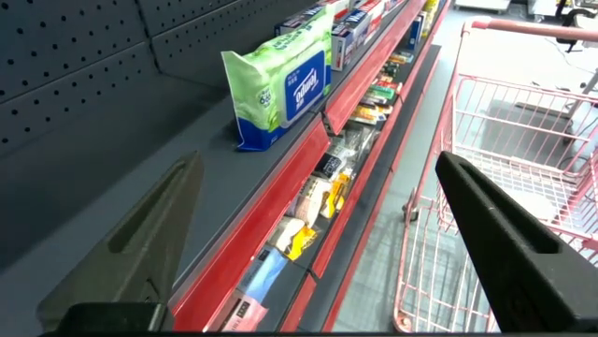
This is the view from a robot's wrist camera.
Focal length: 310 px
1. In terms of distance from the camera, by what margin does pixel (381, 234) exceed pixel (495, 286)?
129.4 centimeters
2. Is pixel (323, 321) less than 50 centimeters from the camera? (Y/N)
N
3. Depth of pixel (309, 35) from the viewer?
36.3 centimeters
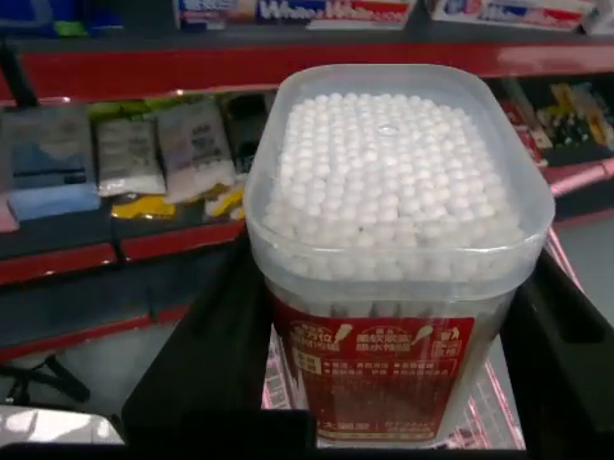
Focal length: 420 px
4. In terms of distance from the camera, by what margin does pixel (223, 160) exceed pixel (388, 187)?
64.2 centimeters
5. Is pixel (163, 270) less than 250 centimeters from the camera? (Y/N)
Y
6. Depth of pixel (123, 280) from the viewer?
111.0 centimeters
